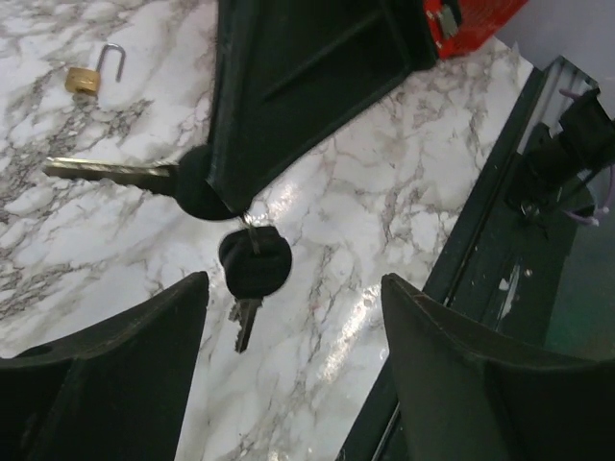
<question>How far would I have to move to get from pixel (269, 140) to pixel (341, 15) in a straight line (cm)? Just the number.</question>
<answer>4.8</answer>
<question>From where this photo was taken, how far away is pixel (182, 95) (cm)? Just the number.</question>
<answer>44.2</answer>
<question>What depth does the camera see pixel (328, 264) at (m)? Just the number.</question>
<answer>0.409</answer>
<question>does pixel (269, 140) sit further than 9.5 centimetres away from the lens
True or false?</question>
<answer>true</answer>
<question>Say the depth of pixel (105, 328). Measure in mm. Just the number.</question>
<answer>91</answer>
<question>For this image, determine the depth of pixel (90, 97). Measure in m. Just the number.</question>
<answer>0.407</answer>
